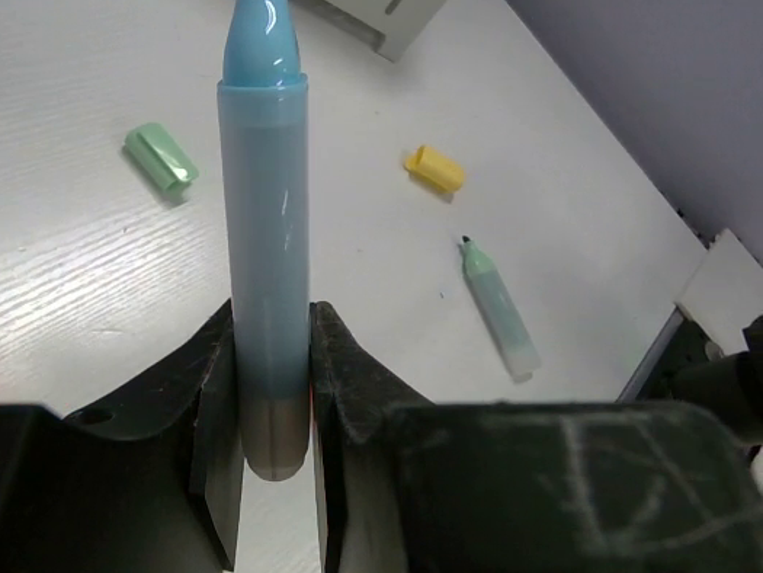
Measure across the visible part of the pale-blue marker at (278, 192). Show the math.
Actual size ≈ 1.5 cm
Opposite edges: (225, 193), (308, 192)
Apparent size = √((308 − 225)² + (193 − 192)²) = 83 px
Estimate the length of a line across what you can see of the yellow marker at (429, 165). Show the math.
Actual size ≈ 4.2 cm
Opposite edges: (413, 155), (460, 185)
Apparent size = √((460 − 413)² + (185 − 155)²) = 56 px
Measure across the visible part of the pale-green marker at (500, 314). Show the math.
Actual size ≈ 10.6 cm
Opposite edges: (463, 236), (530, 377)
Apparent size = √((530 − 463)² + (377 − 236)²) = 156 px
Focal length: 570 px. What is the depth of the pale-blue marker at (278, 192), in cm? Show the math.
Depth = focal length × actual size / apparent size = 570 × 1.5 / 83 = 10.3 cm
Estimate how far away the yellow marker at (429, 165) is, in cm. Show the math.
Depth = focal length × actual size / apparent size = 570 × 4.2 / 56 = 42.8 cm
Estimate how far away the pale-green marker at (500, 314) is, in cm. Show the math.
Depth = focal length × actual size / apparent size = 570 × 10.6 / 156 = 38.7 cm
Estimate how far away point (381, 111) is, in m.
0.443
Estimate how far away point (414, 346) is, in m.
0.352
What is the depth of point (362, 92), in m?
0.444
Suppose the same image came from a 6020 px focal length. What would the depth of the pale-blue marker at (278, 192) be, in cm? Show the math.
Depth = focal length × actual size / apparent size = 6020 × 1.5 / 83 = 108.8 cm
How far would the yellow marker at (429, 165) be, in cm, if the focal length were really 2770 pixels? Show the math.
Depth = focal length × actual size / apparent size = 2770 × 4.2 / 56 = 207.8 cm
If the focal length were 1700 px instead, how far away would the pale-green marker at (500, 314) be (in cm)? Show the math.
Depth = focal length × actual size / apparent size = 1700 × 10.6 / 156 = 115.5 cm
